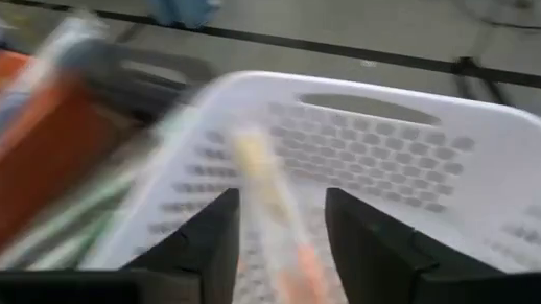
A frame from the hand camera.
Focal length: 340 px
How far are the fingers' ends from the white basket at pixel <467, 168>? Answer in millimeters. approximately 93 mm
